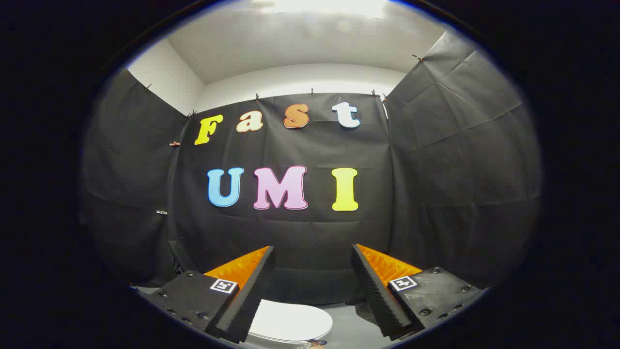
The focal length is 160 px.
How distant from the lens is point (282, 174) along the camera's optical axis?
1.019 m

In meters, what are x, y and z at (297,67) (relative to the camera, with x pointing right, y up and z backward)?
(-0.256, 1.922, -1.738)

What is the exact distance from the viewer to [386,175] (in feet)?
3.192

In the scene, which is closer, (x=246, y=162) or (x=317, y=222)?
(x=317, y=222)

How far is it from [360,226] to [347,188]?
28.0 cm

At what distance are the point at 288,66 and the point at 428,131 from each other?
2.249 metres

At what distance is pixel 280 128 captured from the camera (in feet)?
3.707

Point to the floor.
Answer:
(351, 329)

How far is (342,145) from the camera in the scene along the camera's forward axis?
1.058 meters

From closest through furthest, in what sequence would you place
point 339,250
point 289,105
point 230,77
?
point 339,250
point 289,105
point 230,77

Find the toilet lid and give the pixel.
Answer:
[290,323]

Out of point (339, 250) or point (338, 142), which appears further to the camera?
point (338, 142)

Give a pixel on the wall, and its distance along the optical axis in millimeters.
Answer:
[436,169], 646 millimeters

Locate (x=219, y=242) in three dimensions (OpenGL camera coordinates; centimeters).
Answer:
(-69.1, -50.3, -91.4)

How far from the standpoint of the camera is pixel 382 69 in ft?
5.592

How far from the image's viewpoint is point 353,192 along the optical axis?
0.956 m

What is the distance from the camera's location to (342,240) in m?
0.883

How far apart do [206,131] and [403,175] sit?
1684mm

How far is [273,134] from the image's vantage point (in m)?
1.112

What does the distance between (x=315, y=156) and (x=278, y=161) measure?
0.251 metres
